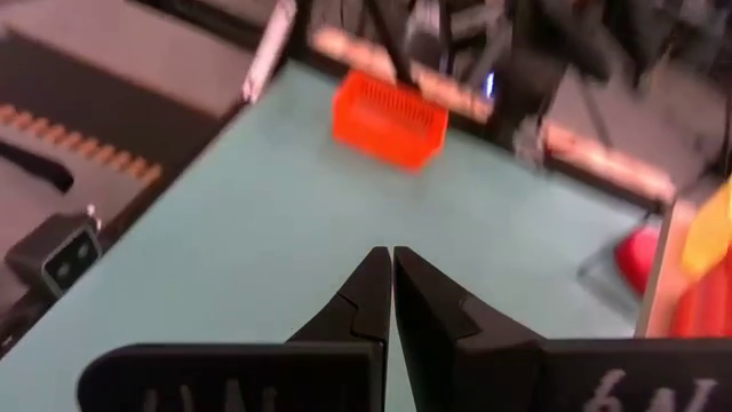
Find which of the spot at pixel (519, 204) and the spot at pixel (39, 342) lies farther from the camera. The spot at pixel (519, 204).
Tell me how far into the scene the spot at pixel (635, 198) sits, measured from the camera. 634 millimetres.
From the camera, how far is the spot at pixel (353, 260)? 388 millimetres.
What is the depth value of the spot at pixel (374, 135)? 480 millimetres.
